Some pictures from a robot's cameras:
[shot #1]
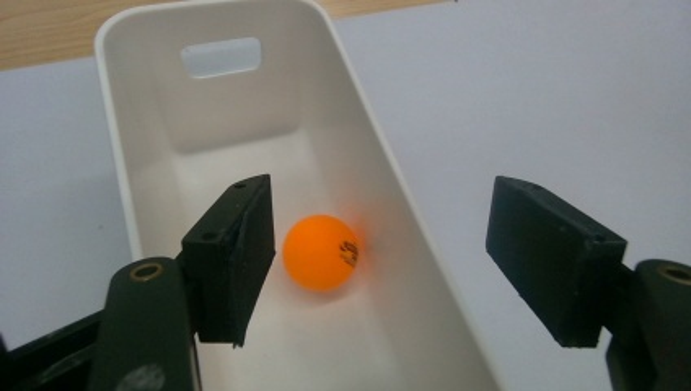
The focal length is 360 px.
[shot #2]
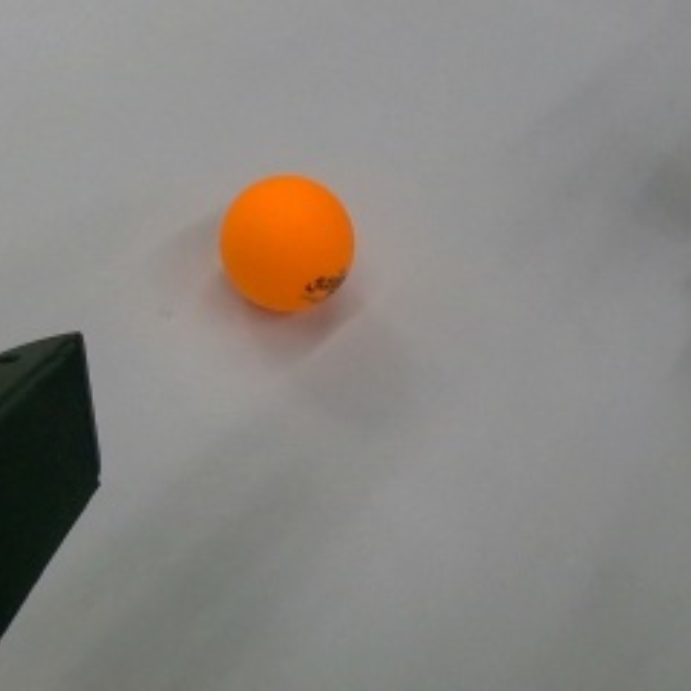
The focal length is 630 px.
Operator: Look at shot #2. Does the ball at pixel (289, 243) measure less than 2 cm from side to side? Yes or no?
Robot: No.
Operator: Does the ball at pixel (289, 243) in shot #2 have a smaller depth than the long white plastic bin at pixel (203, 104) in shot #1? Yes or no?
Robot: Yes.
